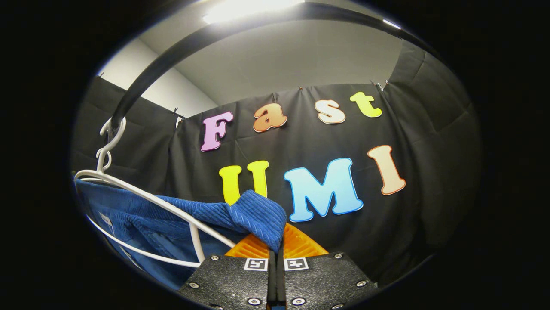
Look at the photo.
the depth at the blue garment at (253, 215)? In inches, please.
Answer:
I'd say 4.6 in.
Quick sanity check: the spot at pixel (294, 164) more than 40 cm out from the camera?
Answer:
yes
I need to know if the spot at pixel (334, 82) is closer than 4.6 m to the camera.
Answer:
yes
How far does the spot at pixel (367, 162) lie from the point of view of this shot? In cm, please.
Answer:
Estimated at 57.0 cm.
